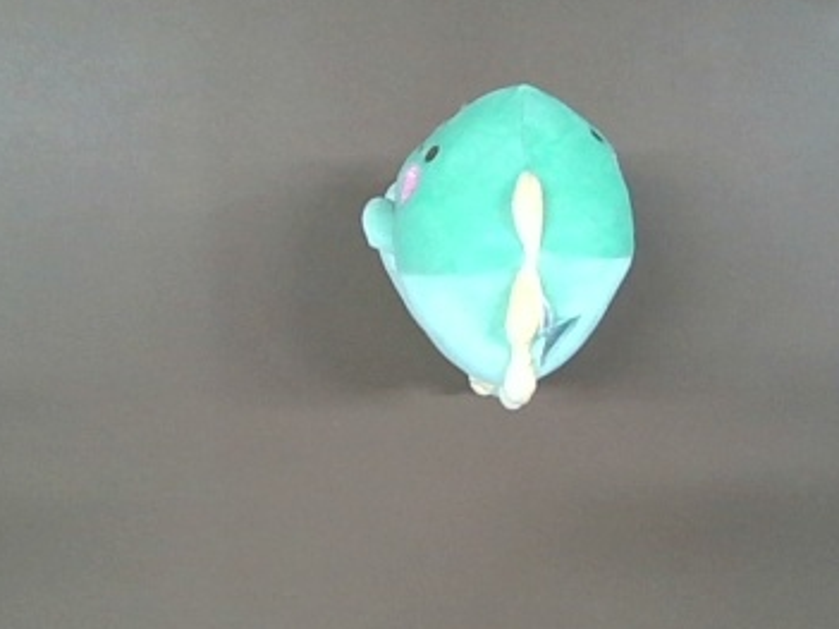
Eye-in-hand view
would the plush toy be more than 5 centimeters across yep
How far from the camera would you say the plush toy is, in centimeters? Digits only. 36.0
